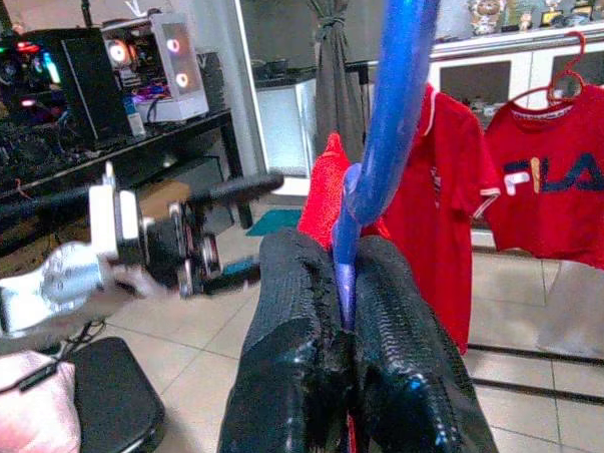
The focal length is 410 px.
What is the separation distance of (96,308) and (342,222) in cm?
32.0

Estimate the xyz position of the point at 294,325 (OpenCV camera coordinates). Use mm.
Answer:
(-1, 15, 62)

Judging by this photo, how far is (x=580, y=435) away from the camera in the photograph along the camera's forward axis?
924 millimetres

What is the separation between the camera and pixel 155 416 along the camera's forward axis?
805 millimetres

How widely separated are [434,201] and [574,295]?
1.454ft

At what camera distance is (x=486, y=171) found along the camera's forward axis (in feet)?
2.590

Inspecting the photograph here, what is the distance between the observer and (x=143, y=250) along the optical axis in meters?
0.275

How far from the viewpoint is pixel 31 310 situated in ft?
1.075

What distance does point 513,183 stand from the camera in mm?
931

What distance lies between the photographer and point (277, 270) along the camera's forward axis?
0.075 m

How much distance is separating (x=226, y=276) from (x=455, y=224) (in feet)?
2.372

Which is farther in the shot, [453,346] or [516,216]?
[516,216]

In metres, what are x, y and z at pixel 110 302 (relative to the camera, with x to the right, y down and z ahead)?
(-0.156, 0.062, 0.327)

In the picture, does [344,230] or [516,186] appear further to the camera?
[516,186]

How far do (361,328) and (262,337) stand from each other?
16 mm

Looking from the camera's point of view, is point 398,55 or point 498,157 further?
point 498,157

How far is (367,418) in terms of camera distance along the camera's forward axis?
0.061 metres

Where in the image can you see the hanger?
[397, 109]
